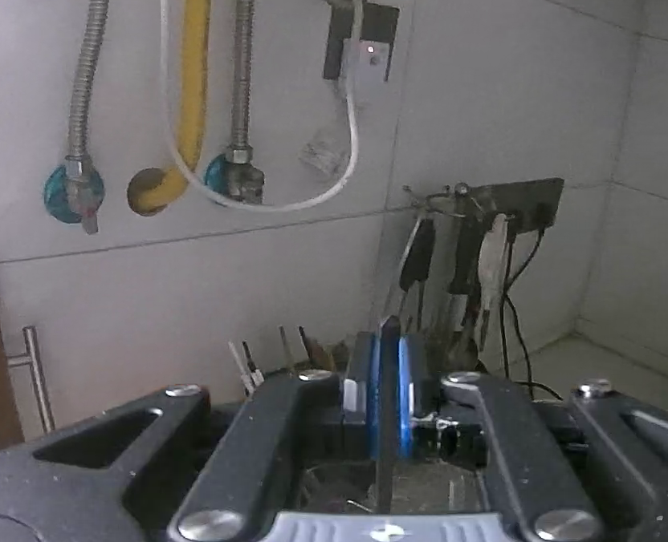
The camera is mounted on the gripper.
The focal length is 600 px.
> which of the point at (286, 7) and the point at (384, 244) does the camera see from farther away
a: the point at (384, 244) b: the point at (286, 7)
a
> Note to self: check how much farther the point at (475, 128) is from the camera than the point at (262, 143).
a: 8 inches b: 12 inches
a
> From this vantage point, how far off is the point at (556, 103)?
a: 63 inches b: 35 inches
b
> Roughly how much farther back than the point at (128, 123) is the point at (587, 283)?
a: 49 inches b: 16 inches c: 28 inches d: 86 inches
c
